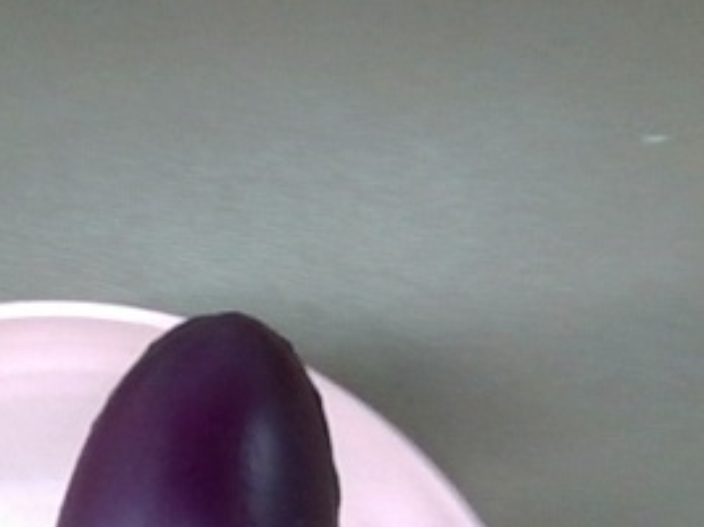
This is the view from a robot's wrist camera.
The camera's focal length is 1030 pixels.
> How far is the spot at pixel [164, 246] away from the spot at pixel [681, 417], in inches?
4.7 inches
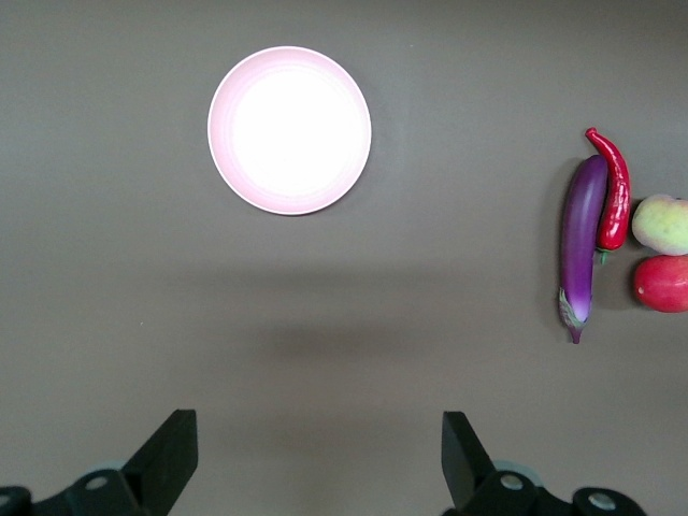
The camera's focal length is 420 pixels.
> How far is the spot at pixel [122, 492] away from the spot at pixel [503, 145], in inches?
21.6 inches
